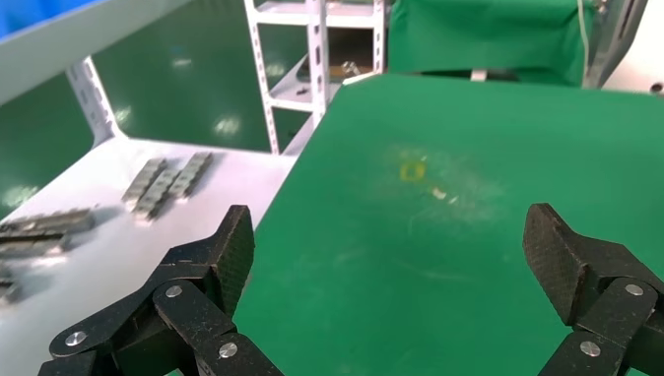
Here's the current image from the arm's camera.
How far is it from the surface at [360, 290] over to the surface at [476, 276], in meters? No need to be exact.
0.11

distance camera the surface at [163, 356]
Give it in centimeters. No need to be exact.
11

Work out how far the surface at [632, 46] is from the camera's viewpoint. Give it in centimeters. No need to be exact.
142

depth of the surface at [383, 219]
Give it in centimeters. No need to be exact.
47

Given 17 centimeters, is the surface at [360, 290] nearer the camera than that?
No.

